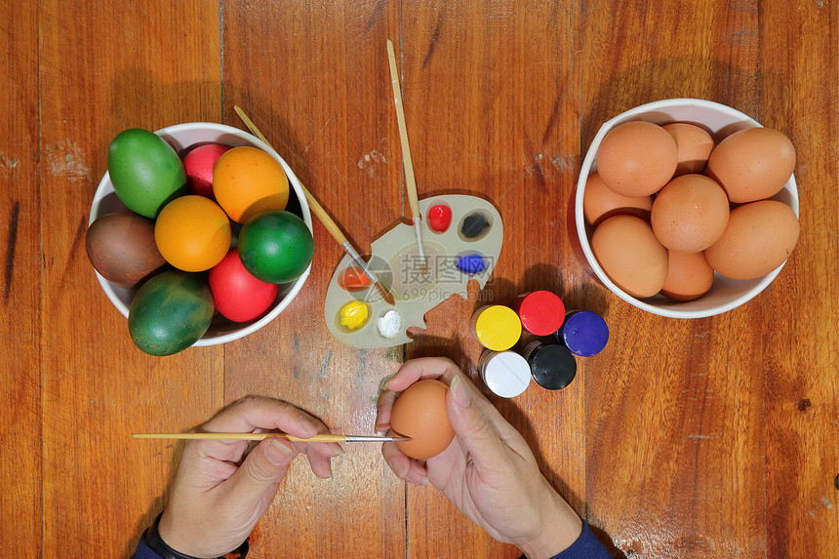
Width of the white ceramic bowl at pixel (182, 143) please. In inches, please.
5.8
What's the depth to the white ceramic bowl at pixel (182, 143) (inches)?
17.4
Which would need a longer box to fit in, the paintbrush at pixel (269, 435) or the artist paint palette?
paintbrush
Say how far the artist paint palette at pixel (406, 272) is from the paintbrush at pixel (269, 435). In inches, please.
6.1
